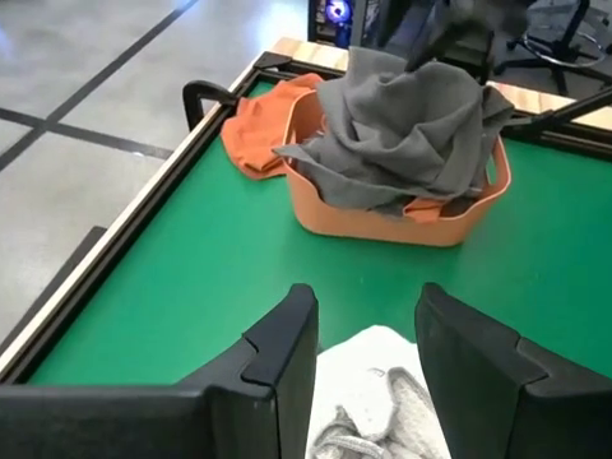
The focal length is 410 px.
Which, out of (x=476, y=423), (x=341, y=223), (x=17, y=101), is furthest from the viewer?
(x=17, y=101)

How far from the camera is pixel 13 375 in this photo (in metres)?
0.43

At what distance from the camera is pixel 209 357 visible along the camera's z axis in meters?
0.46

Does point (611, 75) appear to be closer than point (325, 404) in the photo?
No

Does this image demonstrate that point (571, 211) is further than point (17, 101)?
No

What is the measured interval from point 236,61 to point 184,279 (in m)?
2.30

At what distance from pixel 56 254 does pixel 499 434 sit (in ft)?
5.83

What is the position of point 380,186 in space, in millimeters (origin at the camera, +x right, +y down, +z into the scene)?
(85, -49, 470)

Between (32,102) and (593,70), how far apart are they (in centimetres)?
336.0

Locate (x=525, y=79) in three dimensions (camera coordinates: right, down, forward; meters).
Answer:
(1.449, -0.988, 2.644)

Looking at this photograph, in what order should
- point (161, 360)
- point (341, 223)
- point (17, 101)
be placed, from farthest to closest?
point (17, 101) > point (341, 223) > point (161, 360)

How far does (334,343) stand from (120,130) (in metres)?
1.95

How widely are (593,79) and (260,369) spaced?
336.6 cm

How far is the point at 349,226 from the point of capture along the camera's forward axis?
0.55 meters

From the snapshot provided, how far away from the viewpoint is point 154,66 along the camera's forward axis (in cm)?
246.6

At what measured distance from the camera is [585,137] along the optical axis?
29.06 inches

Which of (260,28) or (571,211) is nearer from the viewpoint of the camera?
(571,211)

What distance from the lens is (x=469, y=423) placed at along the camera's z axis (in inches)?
2.81

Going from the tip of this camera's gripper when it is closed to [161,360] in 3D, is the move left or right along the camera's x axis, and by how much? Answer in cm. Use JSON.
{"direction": "left", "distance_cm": 17.4}

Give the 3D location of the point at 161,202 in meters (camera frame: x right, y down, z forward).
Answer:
(-0.212, -0.040, 0.617)

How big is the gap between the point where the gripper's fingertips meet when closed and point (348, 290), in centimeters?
42.0

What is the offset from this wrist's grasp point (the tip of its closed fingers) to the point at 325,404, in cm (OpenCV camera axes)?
(0.0, 11.9, 21.8)

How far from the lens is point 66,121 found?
2095mm

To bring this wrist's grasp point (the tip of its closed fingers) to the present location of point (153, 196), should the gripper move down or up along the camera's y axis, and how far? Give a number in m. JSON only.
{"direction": "up", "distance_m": 0.068}

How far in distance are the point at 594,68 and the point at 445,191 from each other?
3.07m

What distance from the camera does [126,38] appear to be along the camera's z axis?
2.69 metres

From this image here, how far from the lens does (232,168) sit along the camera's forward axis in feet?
2.22
